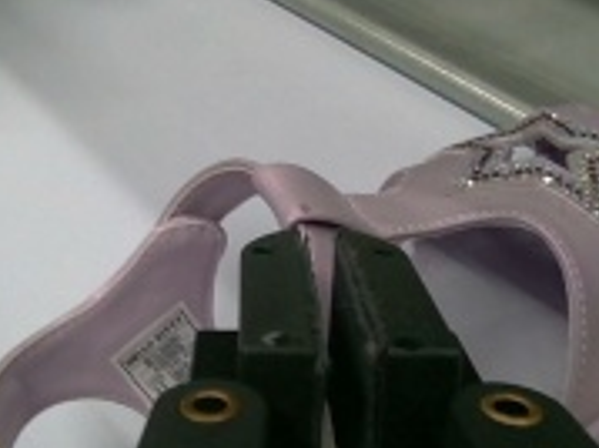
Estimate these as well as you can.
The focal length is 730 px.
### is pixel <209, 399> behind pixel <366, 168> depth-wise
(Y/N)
N

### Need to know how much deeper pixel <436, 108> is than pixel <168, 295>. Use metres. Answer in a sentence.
Taking pixel <168, 295> as the reference, pixel <436, 108> is farther away by 0.085 meters.

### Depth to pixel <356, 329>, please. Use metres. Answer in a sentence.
Relative to the camera, pixel <356, 329> sits at a depth of 0.085 meters.

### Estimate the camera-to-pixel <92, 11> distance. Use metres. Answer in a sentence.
Looking through the camera, pixel <92, 11> is about 0.306 meters away.

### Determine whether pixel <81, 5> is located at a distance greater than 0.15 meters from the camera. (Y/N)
Y

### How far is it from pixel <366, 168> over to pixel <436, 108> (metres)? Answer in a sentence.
distance from pixel <366, 168> to pixel <436, 108> is roughly 0.036 meters

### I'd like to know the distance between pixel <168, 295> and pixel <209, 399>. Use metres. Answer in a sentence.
The segment joining pixel <168, 295> and pixel <209, 399> has a length of 0.092 meters.

